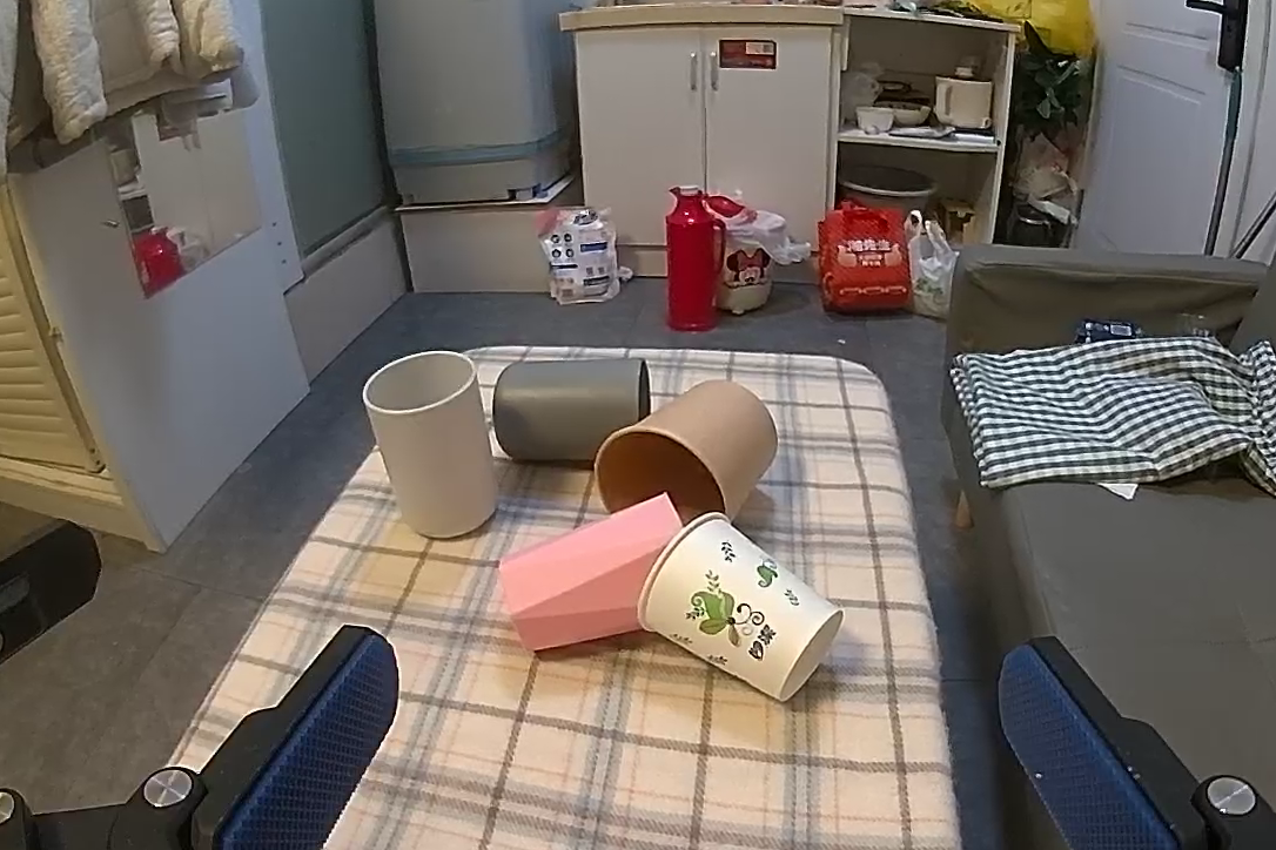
### To centre the checked cloth seen at (1127, 409) in the frame, would a left or right pan of the camera help? Return JSON.
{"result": "right"}

### Want the checked cloth seen at (1127, 409) farther from the image centre? Push it from which side, left or right? Return JSON.
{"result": "left"}

### Suppose the arm on whichever side of the frame is closer handles the cream cup seen at (434, 444). Is that the right-side arm? Return JSON.
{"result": "no"}

### Which edge of the photo, left or right, is the cream cup seen at (434, 444) nearer to? Return JSON.
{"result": "left"}

